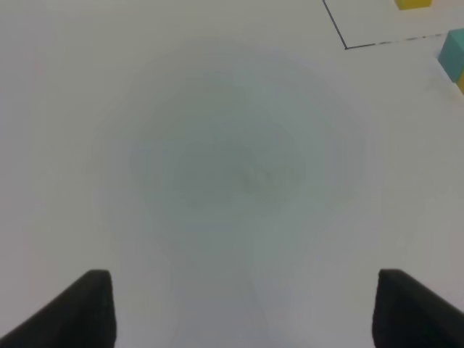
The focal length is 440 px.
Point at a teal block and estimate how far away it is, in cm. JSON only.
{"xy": [452, 54], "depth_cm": 49.2}
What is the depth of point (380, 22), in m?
0.55
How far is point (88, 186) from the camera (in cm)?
40.6
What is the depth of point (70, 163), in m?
0.42
